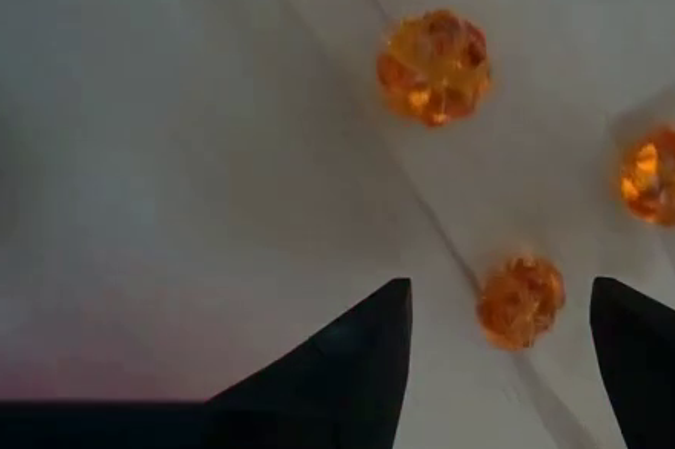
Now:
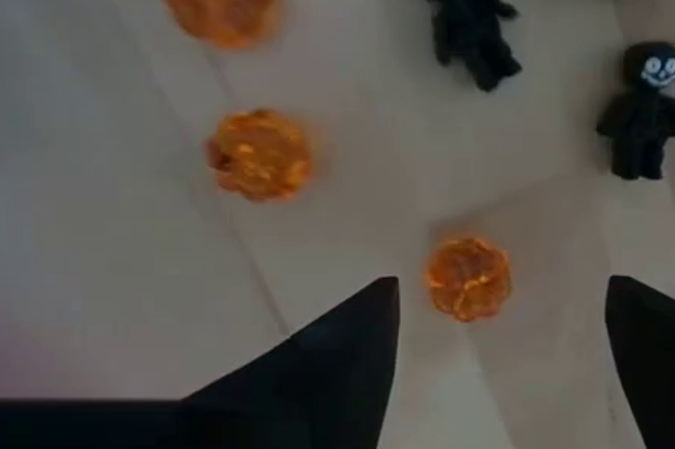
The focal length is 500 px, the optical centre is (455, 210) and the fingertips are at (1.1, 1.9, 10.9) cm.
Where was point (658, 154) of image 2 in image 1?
out of view
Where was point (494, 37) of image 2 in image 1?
out of view
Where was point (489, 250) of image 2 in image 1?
out of view
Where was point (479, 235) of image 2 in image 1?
[670, 123]
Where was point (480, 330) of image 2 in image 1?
out of view
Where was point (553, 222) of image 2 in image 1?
out of view
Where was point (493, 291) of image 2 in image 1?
out of view
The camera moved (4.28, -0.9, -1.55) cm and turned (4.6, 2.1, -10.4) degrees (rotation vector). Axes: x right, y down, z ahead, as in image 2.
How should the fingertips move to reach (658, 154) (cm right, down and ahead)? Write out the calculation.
In image 1: out of view, so can't triangulate
Estimated depth ≈ 13.1 cm
Right of the camera = (x - centre x) · depth / focal length = (658 - 455) · 13.1 / 500 = 5.3 cm
Down from the camera = (y - centre y) · depth / focal length = (154 - 210) · 13.1 / 500 = -1.5 cm
Offset = (right, down, depth) - fingertips = (5.3, -1.5, 13.1) - (1.1, 1.9, 10.9) = (4.2, -3.4, 2.2) cm
Between the fingers? no
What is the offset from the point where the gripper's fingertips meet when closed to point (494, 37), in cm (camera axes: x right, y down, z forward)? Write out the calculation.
In image 1: out of view, so can't triangulate
Estimated depth ≈ 11.8 cm
Right of the camera = (x - centre x) · depth / focal length = (494 - 455) · 11.8 / 500 = 0.9 cm
Down from the camera = (y - centre y) · depth / focal length = (37 - 210) · 11.8 / 500 = -4.1 cm
Offset = (right, down, depth) - fingertips = (0.9, -4.1, 11.8) - (1.1, 1.9, 10.9) = (-0.2, -6.0, 0.9) cm
Between the fingers? no
